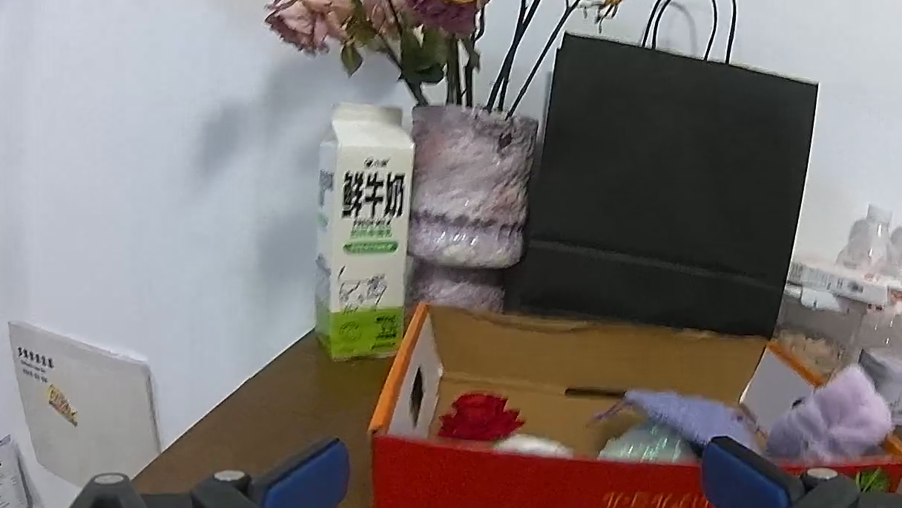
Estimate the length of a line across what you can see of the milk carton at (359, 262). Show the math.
Actual size ≈ 23.5 cm
Opposite edges: (354, 358), (369, 105)
Apparent size = sqrt((369 - 354)^2 + (358 - 105)^2) = 253 px
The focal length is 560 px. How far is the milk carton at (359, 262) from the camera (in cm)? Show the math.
Depth = focal length * actual size / apparent size = 560 * 23.5 / 253 = 52.0 cm
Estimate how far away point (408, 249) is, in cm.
51.2
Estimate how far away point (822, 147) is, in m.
0.569
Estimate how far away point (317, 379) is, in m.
0.450
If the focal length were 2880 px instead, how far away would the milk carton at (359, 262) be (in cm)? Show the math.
Depth = focal length * actual size / apparent size = 2880 * 23.5 / 253 = 267.5 cm
